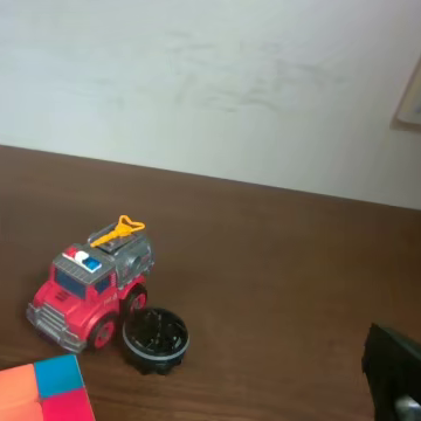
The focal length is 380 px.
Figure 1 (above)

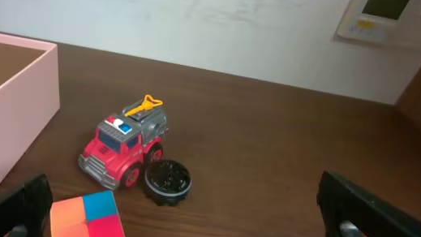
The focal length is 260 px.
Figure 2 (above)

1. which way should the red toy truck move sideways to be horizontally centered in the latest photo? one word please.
right
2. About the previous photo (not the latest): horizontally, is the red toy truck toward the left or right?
left
